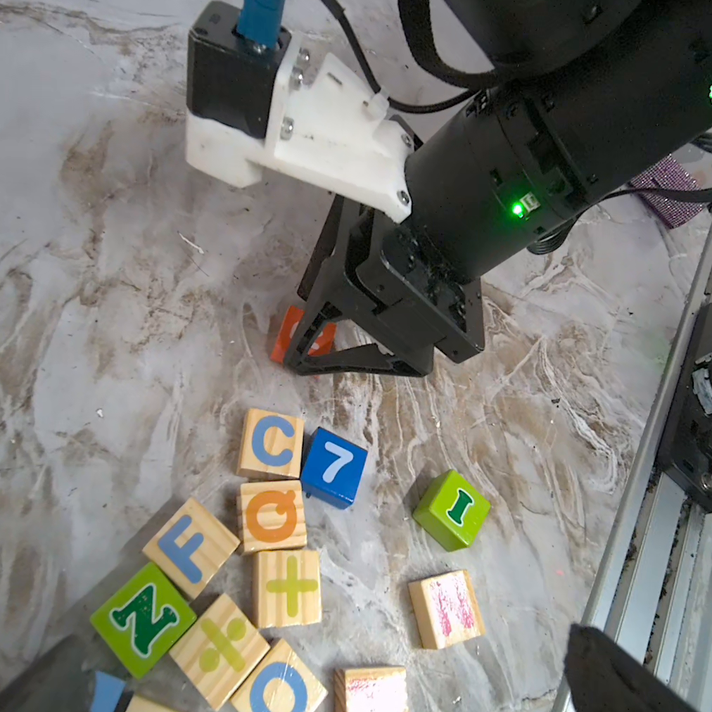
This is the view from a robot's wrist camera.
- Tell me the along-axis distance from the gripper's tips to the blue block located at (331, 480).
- 0.130 metres.
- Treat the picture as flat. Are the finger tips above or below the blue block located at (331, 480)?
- Below.
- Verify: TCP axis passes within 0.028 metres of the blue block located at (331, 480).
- No.
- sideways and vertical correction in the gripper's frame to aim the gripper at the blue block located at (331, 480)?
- Left 0.002 metres / down 0.059 metres.
